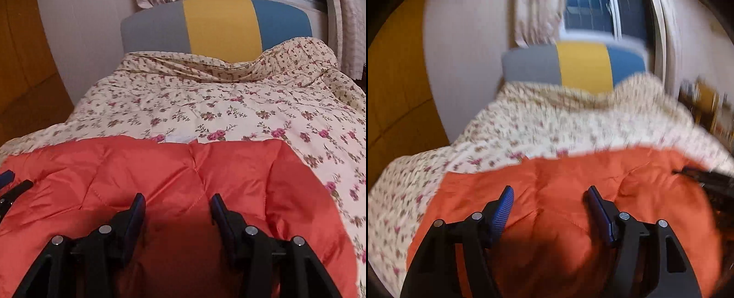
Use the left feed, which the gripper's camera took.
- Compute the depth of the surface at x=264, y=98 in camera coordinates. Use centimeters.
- Maybe 45.5 centimeters.
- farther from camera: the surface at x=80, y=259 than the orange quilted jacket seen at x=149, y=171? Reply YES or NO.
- NO
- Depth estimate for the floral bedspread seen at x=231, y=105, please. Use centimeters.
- That's 31.4 centimeters.
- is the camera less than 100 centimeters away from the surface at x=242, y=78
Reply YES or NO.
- YES
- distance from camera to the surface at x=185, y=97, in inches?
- Maybe 19.3 inches.
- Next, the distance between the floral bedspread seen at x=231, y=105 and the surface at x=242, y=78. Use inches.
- I'd say 21.2 inches.
